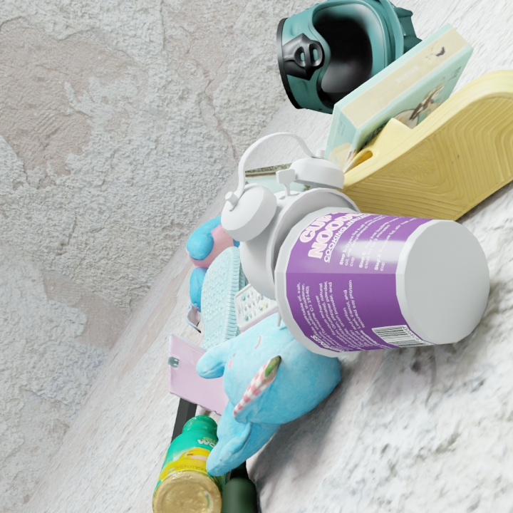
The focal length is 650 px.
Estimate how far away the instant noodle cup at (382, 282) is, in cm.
48.4
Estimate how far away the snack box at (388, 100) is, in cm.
67.7
